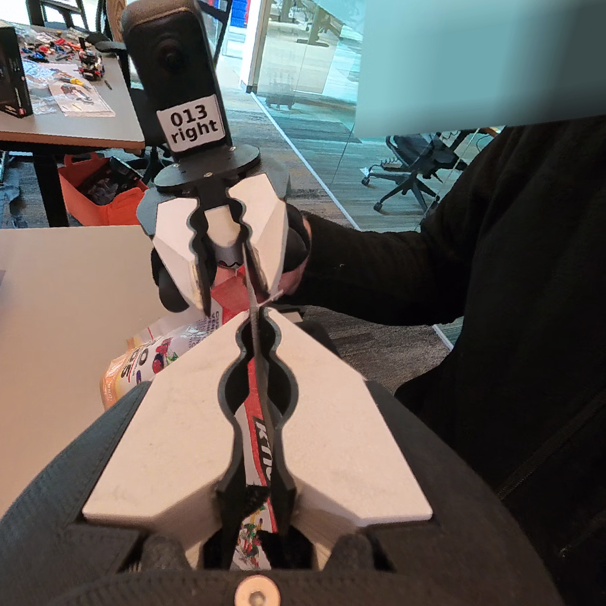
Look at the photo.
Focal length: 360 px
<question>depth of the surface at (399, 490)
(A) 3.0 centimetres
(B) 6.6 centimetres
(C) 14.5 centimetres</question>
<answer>(B)</answer>
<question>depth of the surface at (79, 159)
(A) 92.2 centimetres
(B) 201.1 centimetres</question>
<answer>(B)</answer>
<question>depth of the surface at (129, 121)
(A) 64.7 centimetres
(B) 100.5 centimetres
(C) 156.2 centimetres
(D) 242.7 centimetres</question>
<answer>(C)</answer>
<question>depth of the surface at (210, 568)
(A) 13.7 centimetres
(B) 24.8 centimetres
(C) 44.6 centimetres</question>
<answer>(B)</answer>
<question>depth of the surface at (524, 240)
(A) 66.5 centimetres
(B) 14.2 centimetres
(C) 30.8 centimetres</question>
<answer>(C)</answer>
